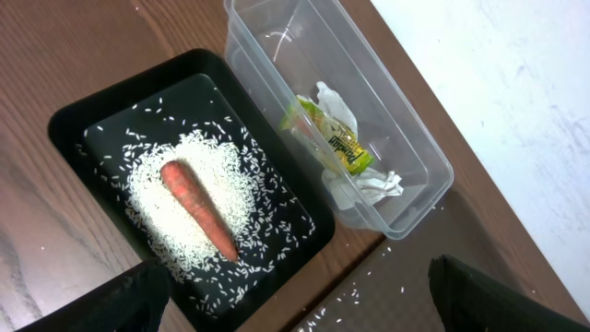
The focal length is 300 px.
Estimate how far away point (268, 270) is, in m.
0.355
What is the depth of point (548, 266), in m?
0.541
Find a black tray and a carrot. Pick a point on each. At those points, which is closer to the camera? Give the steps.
Black tray: at (194, 81), depth: about 37.0 cm
Carrot: at (194, 198), depth: about 31.8 cm
Depths: 31.8 < 37.0
Closer to the camera: carrot
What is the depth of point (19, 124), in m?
0.297
